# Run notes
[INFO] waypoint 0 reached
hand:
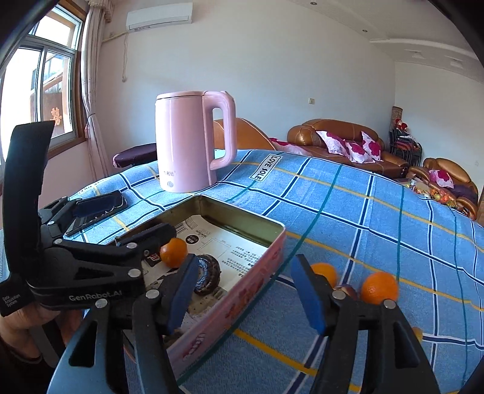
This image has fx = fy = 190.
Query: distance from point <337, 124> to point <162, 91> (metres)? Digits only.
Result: 2.42
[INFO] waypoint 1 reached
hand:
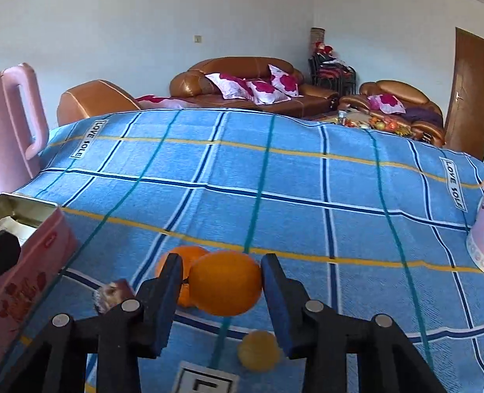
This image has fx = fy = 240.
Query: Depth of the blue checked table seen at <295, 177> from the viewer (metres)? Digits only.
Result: 0.29
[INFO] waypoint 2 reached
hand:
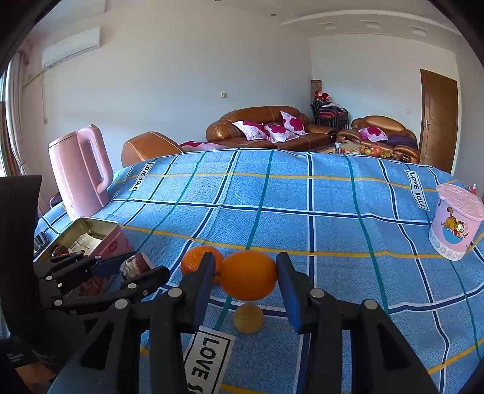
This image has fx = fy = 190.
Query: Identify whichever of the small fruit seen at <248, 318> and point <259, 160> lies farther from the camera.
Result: point <259, 160>
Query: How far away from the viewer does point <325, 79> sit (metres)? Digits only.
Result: 3.16
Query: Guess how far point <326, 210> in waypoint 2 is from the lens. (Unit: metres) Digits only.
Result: 0.26
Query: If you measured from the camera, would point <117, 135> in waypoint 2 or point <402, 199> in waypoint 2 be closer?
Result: point <402, 199> in waypoint 2
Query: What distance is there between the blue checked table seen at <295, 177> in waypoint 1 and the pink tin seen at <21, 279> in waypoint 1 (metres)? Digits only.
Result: 0.31
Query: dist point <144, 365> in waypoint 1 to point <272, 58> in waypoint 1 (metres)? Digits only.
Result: 3.45
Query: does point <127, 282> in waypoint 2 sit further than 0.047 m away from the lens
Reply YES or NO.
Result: YES.
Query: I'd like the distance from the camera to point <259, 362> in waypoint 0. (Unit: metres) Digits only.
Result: 0.12
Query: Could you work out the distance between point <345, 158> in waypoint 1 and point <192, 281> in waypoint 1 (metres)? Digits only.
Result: 0.27
